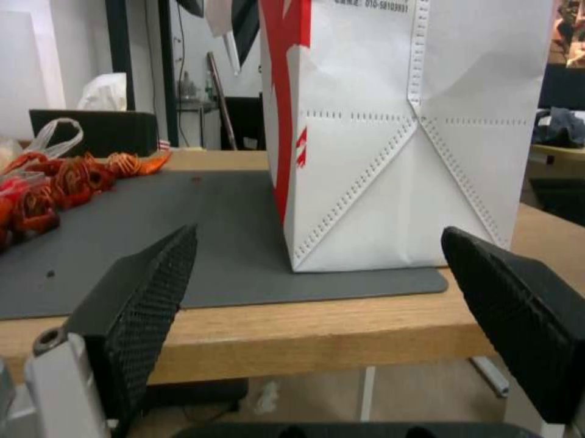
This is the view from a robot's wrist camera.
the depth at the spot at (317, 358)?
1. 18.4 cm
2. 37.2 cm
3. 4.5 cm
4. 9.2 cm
1
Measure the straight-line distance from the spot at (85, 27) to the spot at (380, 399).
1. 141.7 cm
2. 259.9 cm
1
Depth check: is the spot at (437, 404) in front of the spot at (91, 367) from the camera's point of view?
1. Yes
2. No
2
